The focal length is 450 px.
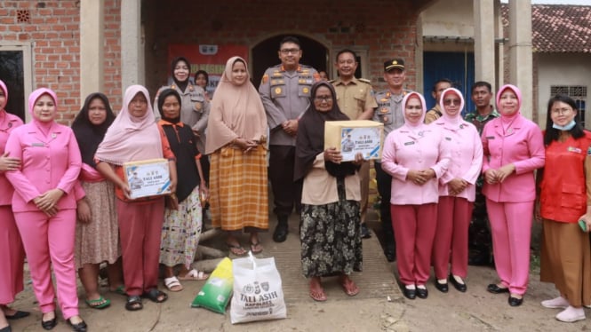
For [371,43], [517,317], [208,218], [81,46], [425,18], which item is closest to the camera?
[517,317]

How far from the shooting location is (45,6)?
6.10 metres

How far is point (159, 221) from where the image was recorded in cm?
368

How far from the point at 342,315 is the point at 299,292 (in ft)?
1.67

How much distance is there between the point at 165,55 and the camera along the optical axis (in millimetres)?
7137

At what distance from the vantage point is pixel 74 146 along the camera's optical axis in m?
3.36

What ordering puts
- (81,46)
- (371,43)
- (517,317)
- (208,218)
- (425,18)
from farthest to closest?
(425,18) > (371,43) > (208,218) > (81,46) > (517,317)

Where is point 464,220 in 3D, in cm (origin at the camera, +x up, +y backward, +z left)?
(-48, -395, -147)

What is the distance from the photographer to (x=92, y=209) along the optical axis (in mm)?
3537

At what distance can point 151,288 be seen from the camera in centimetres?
373

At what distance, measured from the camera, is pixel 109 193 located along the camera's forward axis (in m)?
3.61

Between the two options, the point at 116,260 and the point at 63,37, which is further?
the point at 63,37

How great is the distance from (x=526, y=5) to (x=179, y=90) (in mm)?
3831

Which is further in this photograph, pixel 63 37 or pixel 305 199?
pixel 63 37

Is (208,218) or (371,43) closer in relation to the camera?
(208,218)

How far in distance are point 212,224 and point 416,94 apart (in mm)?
2284

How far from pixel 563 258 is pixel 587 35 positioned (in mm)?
14032

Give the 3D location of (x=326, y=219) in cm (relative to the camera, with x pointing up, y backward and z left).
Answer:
(-43, -363, -25)

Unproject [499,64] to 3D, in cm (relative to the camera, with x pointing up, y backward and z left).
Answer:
(133, -590, -265)

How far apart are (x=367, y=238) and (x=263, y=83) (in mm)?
1941

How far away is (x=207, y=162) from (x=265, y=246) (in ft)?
3.71

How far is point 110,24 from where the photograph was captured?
6078mm

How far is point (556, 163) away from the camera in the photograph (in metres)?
3.57
